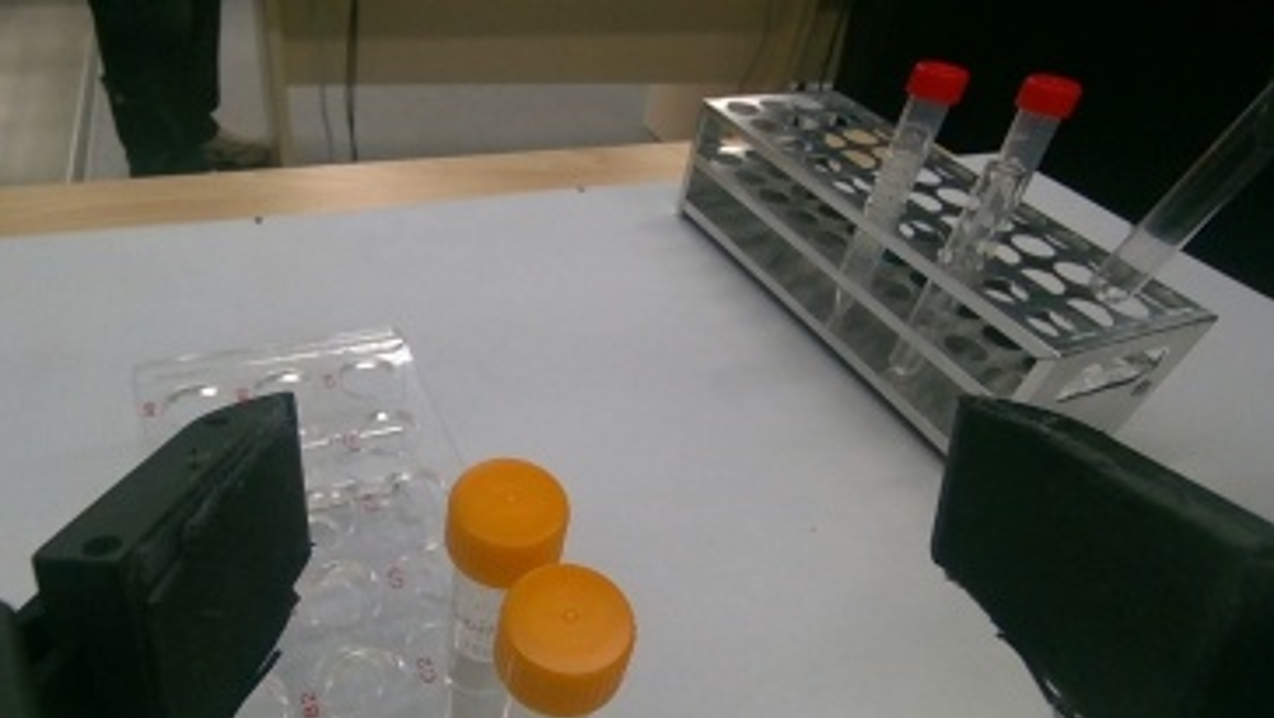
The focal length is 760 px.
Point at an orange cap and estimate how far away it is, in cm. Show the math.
Pixel: (565, 628)
Opposite edges: (545, 713), (581, 567)
Size in the image = √((581 − 545)² + (713 − 567)²) = 150 px
Physical size ≈ 2.2 cm
Distance = focal length × physical size ÷ size in the image = 760 × 2.2 ÷ 150 = 11.1 cm
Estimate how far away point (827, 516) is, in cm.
30.4
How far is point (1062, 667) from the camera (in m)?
0.082
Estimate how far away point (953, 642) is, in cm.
26.6
